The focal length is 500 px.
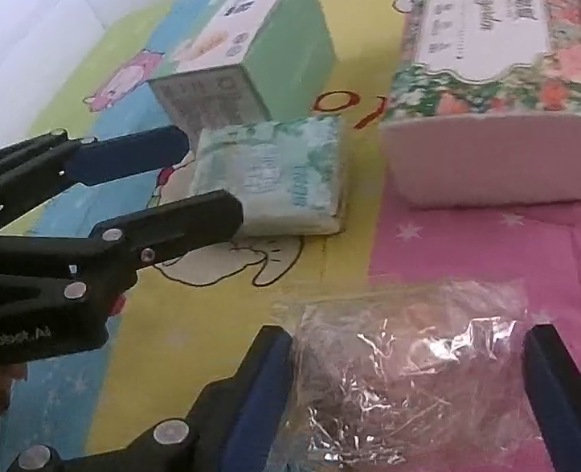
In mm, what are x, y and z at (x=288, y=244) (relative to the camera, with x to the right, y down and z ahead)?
(-1, 4, 233)

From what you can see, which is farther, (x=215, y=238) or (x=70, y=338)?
(x=215, y=238)

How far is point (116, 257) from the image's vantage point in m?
0.152

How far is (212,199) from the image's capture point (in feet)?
0.570

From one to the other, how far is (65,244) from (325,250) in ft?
0.380

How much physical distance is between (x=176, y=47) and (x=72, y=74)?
0.301 metres

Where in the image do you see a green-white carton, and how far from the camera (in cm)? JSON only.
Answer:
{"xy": [247, 56], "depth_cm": 22.1}

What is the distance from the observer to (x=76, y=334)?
0.133 meters

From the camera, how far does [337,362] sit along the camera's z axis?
0.120 m

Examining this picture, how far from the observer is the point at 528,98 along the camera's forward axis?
15.3 cm

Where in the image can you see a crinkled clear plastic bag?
[408, 386]

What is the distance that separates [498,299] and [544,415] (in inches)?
1.46

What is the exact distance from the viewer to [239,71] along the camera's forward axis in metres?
0.222

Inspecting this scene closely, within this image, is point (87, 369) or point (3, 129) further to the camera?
point (3, 129)

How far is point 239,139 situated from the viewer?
0.234 metres

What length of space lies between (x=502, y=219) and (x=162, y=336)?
0.166 metres

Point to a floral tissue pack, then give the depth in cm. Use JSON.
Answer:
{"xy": [497, 92], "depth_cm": 15.9}

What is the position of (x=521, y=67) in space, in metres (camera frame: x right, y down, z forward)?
(0.083, -0.063, 0.161)

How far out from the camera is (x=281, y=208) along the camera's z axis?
21.5 centimetres
